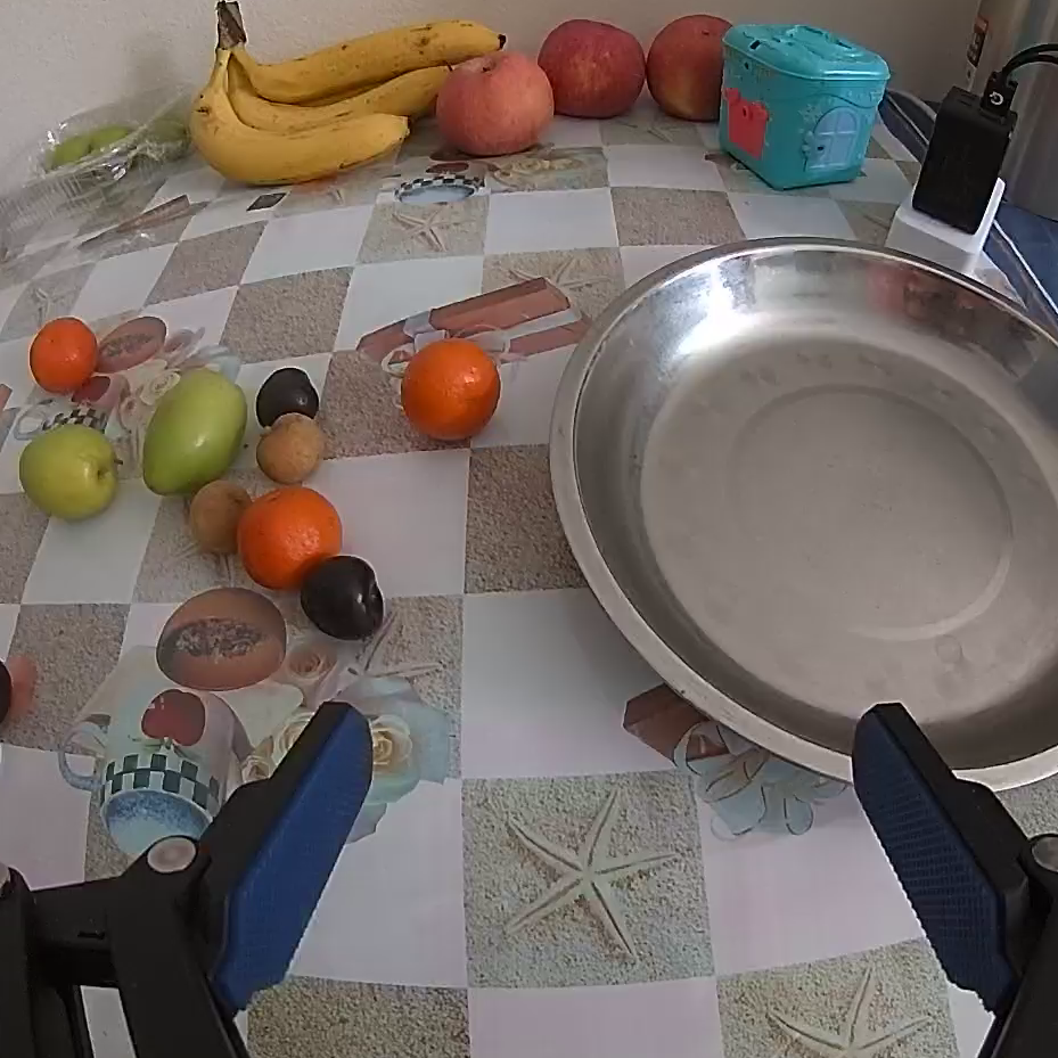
Input: If each had a box made to fit it snugly and you swapped their boxes, which would not fit in its new box, the round metal plate seen at [835, 484] or the orange seen at [449, 386]?
Output: The round metal plate.
Input: Would a gripper starting at the right edge of the image have more or less risk of hitting the green apple seen at [70, 464] than one at the left edge?
Output: Less.
Input: Would a sticker reading 'bigger of the pair' be misplaced if it went on the orange seen at [449, 386] rather than the teal box seen at [803, 93]?
Output: Yes.
Input: Suppose someone mistakenly exchanged the positions of the orange seen at [449, 386] and the green apple seen at [70, 464]. Would the orange seen at [449, 386] end up on the left or right of the green apple seen at [70, 464] from this camera's view?
Output: Left.
Input: In a 1x2 grid whose cells are indexed by increasing x, which cell contains the round metal plate seen at [835, 484], column 1 or column 0?
Output: Column 1.
Input: If told to leave out the narrower object, which of the round metal plate seen at [835, 484] or the teal box seen at [803, 93] would you keep?
Output: The round metal plate.
